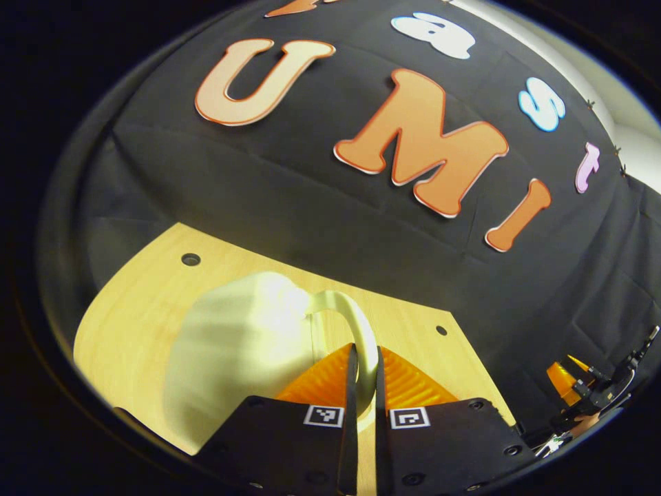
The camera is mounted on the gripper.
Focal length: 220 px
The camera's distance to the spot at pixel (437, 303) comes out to 85.3 cm.
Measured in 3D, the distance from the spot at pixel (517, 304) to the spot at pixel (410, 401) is 91.2 cm.
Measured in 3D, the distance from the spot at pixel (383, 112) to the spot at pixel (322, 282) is 62.1 cm.
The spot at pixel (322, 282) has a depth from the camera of 76.0 cm.
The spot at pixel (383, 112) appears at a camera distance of 42.4 cm.
